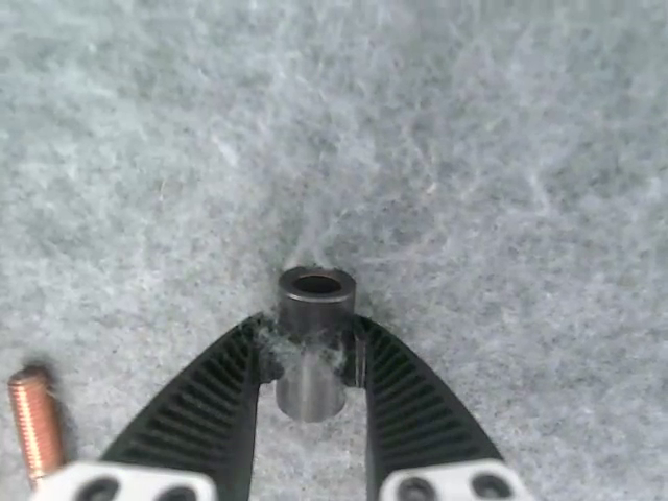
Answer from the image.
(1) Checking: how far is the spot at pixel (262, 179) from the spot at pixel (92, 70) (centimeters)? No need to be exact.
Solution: About 4 cm apart.
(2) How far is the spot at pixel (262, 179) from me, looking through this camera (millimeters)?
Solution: Roughly 108 mm from the viewpoint.
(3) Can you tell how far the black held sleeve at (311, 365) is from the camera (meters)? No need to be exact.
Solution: Its depth is about 0.10 m.
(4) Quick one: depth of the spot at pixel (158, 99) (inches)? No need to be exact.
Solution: Its depth is about 4 in.
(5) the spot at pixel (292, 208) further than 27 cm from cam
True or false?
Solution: false
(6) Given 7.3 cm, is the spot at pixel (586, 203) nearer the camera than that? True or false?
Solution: false
